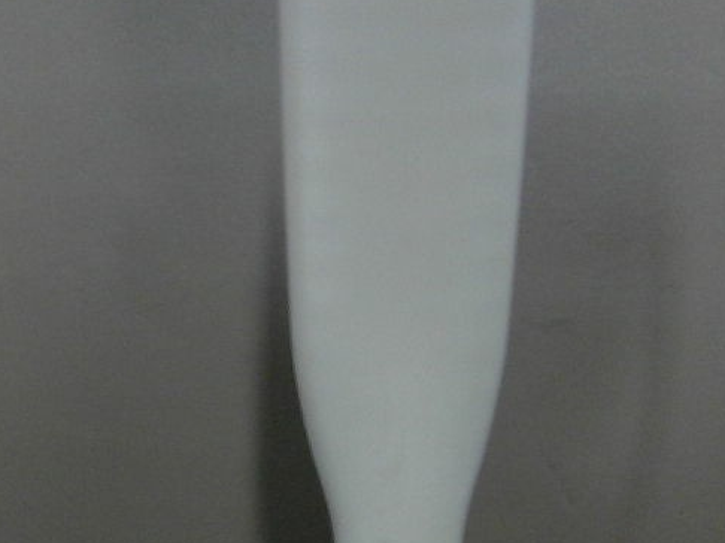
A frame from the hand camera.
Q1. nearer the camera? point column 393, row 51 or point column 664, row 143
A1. Point column 393, row 51

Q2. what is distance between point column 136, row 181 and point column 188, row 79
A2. ~4.8 cm

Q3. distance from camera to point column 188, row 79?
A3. ~28.6 cm

